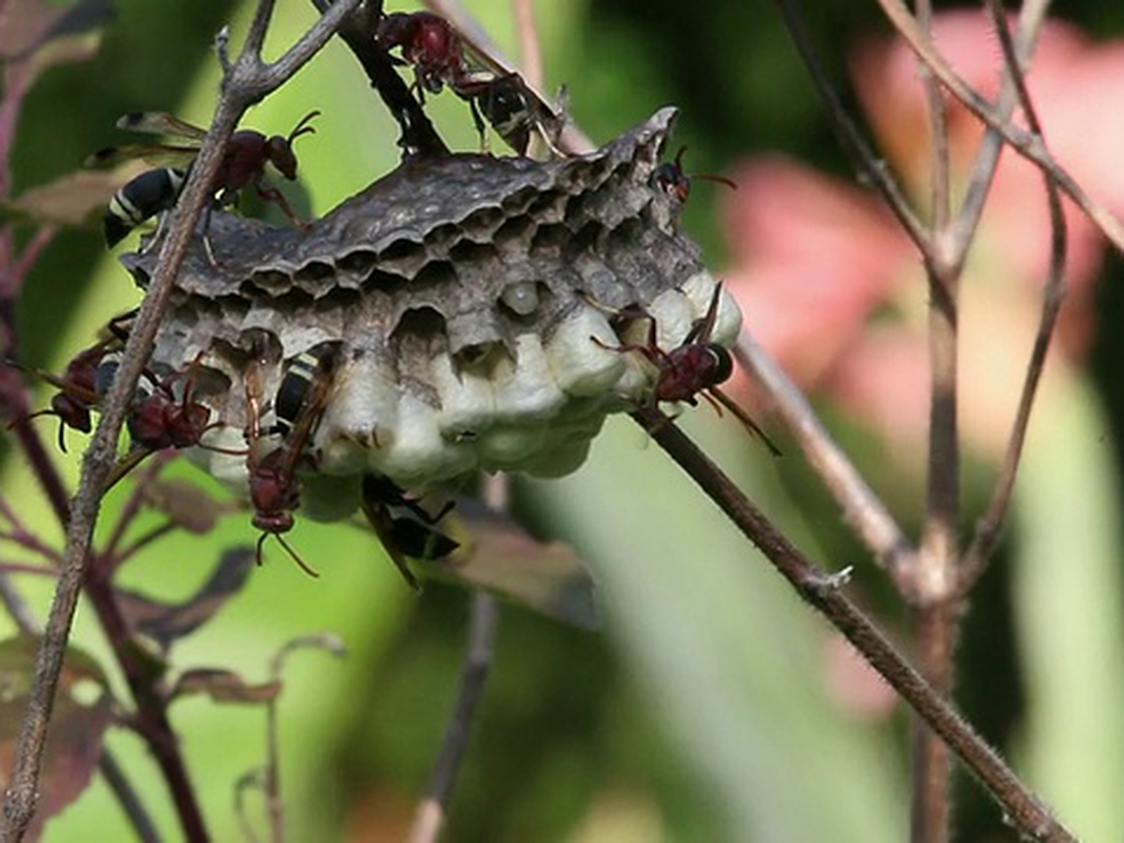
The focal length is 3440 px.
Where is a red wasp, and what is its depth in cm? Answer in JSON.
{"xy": [293, 441], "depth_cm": 31.5}
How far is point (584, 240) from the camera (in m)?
0.324
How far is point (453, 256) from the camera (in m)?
0.317
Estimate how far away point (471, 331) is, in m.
0.314
